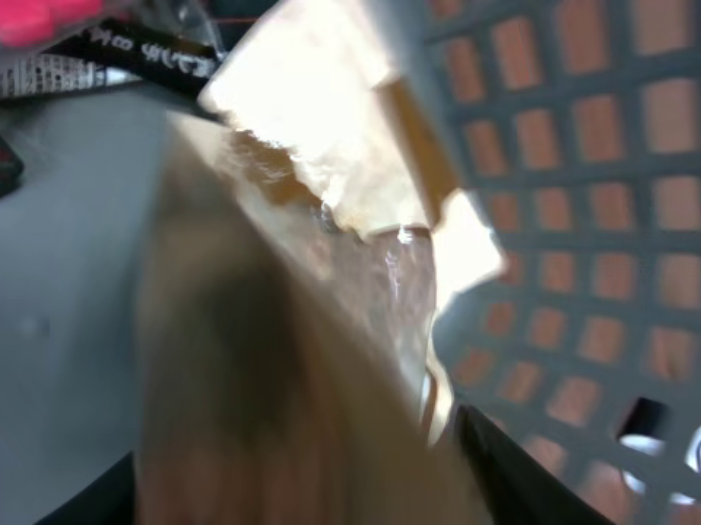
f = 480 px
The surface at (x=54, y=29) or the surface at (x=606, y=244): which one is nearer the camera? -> The surface at (x=54, y=29)
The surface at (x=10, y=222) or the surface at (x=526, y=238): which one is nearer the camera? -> The surface at (x=10, y=222)
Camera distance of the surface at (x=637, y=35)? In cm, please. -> 12.8 cm
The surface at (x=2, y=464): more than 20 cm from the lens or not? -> No
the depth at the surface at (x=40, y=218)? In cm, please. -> 12.7 cm
